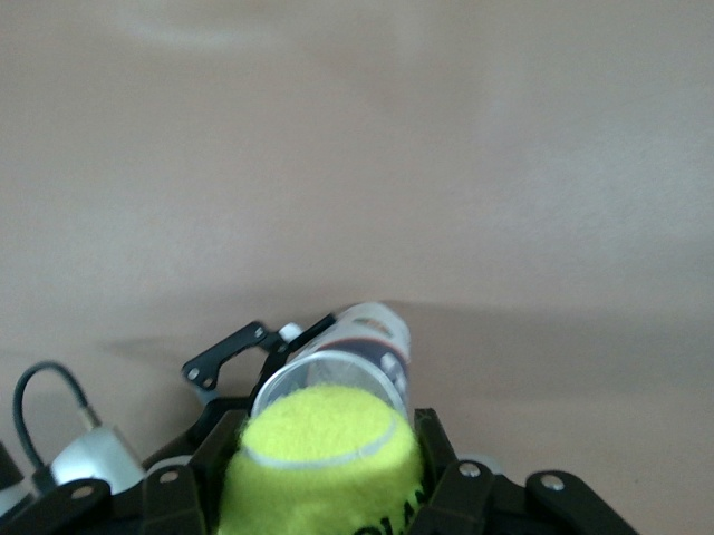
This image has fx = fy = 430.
Operator: how far away is the point at column 118, row 341 from the held ball at pixel column 324, row 457
Robot: 16.5 inches
Operator: Depth reading at the held ball at pixel column 324, row 457?
Robot: 4.2 inches
Operator: Give me the depth of the point at column 16, row 153.
Robot: 17.9 inches
